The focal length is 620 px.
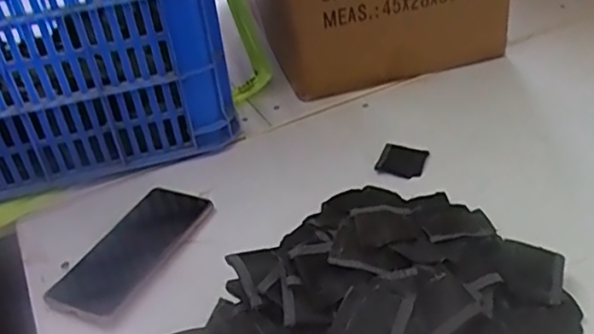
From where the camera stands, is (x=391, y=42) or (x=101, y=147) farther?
(x=391, y=42)

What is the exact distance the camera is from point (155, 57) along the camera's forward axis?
2.111ft

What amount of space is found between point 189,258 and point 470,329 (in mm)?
259

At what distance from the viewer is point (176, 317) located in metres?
0.498

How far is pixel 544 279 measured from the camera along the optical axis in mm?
460

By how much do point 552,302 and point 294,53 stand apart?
17.50 inches

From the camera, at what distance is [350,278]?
45.3cm

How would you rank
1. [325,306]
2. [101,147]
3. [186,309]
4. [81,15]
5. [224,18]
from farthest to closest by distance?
[224,18] > [101,147] > [81,15] > [186,309] > [325,306]

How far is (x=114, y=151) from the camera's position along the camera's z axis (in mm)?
702

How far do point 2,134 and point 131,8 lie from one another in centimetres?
19.1

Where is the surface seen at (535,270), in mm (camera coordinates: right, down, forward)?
(181, 79, 467)

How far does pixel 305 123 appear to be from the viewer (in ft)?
2.506

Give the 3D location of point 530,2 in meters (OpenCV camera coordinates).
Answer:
(0.363, -0.255, 0.952)

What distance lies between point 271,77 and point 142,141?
0.205m

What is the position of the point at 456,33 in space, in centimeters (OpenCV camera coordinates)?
(20.4, -17.1, 78.6)

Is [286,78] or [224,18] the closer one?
[286,78]

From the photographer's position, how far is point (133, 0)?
59.5 centimetres

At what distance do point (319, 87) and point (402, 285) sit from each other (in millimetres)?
403

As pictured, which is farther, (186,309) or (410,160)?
(410,160)

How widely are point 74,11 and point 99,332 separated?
0.306m

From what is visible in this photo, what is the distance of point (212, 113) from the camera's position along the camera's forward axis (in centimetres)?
68.9

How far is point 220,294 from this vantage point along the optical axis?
51.2 cm

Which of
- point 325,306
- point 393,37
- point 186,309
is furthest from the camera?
point 393,37
